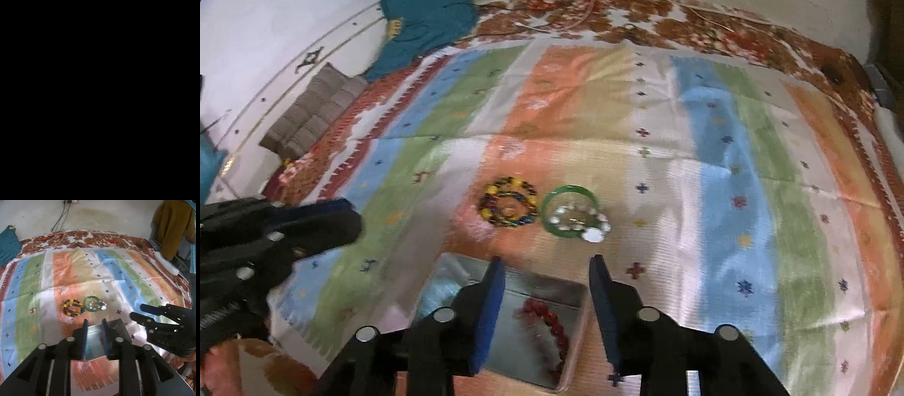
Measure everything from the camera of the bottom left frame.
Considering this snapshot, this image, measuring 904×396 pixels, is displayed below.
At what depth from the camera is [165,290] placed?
55.5 centimetres

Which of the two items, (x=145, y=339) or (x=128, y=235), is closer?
(x=145, y=339)

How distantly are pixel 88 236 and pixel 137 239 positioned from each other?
675mm

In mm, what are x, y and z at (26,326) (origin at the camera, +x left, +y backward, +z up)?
(257, -250, -103)

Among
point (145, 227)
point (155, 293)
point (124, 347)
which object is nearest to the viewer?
point (124, 347)

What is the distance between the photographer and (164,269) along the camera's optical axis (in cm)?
79.8

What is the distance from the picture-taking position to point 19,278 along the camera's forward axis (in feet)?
1.231

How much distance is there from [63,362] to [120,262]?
684 millimetres

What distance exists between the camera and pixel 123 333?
0.271 metres

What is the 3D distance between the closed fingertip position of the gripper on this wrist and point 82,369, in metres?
0.195

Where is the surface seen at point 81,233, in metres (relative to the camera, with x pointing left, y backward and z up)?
(0.165, -0.789, 0.671)

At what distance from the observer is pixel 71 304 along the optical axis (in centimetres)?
35.4

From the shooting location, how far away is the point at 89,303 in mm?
376

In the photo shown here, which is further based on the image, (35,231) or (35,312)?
(35,231)

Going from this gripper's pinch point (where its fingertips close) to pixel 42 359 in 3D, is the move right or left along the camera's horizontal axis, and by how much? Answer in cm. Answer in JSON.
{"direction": "left", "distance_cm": 3.5}

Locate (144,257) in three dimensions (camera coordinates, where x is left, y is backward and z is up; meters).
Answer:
(-0.497, -0.831, 0.427)

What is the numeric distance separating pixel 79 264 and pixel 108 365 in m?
0.526

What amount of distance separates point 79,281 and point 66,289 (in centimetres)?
8.2

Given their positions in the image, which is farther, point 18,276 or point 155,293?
point 155,293

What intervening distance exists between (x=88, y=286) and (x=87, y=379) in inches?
14.40

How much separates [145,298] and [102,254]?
455mm

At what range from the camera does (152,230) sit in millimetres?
945

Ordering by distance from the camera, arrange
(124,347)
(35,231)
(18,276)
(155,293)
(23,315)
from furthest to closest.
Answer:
(35,231), (155,293), (18,276), (23,315), (124,347)

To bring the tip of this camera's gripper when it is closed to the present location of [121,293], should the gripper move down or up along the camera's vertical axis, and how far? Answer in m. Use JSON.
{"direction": "up", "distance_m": 0.056}

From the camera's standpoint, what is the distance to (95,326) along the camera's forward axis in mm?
265

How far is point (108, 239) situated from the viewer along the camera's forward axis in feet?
2.799

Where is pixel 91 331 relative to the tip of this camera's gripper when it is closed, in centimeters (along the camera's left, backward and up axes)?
(1.5, -15.5, -7.1)
